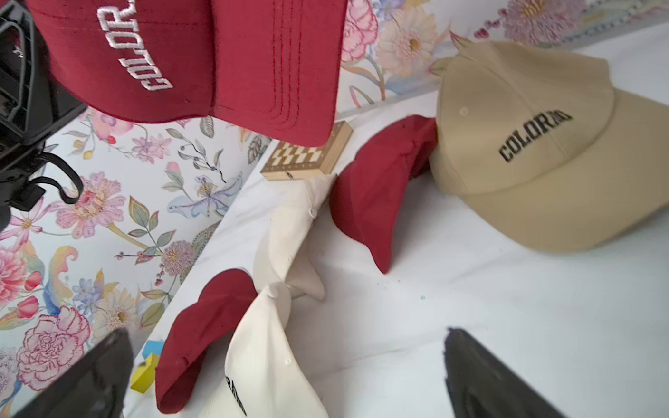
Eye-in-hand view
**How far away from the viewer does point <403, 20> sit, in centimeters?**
53.4 cm

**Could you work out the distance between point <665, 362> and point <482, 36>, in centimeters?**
43.1 cm

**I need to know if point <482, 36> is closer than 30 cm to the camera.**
no

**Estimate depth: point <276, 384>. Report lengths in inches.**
12.9 in

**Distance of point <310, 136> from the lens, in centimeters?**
17.6 cm

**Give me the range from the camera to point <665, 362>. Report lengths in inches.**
9.9 in

